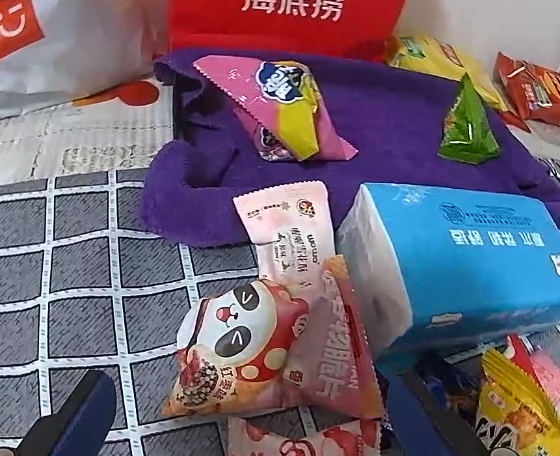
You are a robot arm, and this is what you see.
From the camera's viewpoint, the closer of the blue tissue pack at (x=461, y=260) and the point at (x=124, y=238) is the blue tissue pack at (x=461, y=260).
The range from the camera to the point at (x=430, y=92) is 0.409 meters.
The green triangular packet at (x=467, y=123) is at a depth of 0.338 meters.
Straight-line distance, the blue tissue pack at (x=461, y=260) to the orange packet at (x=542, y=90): 0.500 meters.
